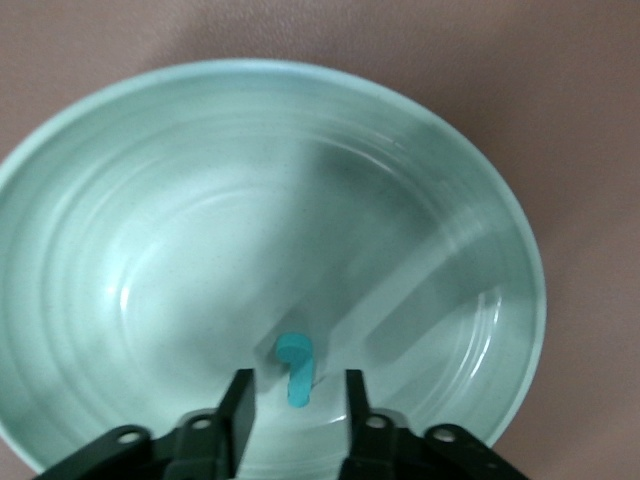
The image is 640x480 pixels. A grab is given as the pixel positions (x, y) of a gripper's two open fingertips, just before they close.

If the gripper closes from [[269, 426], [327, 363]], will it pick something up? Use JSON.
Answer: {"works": false, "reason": "slips"}

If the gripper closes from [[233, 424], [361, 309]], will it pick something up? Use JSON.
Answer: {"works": false, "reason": "slips"}

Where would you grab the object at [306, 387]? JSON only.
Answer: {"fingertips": [[254, 374], [340, 364]]}

